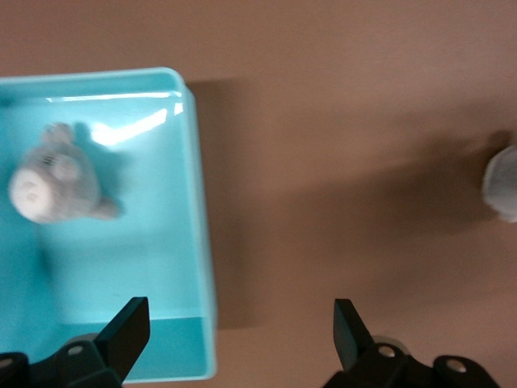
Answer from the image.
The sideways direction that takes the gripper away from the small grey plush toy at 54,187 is right.
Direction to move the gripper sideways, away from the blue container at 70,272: right.
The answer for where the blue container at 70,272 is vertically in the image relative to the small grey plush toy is down.
